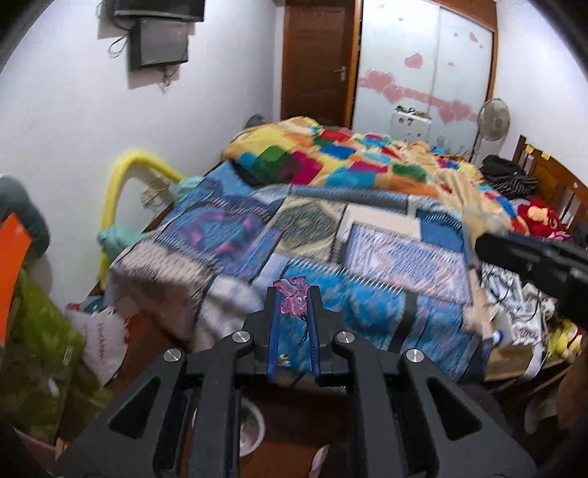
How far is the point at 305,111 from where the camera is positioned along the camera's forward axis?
2.60 meters

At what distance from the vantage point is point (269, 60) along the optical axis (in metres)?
2.09

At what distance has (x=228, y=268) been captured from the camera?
16.35 inches

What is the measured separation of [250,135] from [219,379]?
94.5 centimetres

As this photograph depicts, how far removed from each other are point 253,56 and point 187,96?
112.7 centimetres

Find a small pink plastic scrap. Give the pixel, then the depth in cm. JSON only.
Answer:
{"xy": [293, 299], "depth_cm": 12.0}

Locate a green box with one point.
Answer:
[40, 338]

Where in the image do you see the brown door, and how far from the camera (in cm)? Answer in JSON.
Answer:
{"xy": [318, 59], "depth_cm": 210.5}

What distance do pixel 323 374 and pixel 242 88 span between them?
2.29 meters

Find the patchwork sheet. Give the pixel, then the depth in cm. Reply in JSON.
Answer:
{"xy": [367, 257], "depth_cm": 47.1}

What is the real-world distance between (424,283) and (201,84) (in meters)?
1.69

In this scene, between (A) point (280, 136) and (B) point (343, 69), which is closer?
(A) point (280, 136)

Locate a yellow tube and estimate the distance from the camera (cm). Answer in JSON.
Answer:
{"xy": [121, 176], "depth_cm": 80.9}

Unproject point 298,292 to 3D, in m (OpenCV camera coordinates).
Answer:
(0.003, 0.031, 0.124)

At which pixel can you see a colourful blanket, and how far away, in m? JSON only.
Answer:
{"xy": [349, 158], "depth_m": 0.854}

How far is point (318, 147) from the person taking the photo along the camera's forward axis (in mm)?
910

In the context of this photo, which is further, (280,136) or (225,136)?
(225,136)

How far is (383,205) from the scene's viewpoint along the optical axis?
67.5 centimetres

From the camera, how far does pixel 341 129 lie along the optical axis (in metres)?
1.15

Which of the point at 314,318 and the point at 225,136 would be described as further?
the point at 225,136

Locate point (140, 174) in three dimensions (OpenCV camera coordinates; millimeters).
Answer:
(-820, -337, 970)

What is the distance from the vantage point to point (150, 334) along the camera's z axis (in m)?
0.73

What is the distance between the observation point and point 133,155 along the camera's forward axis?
85.6cm
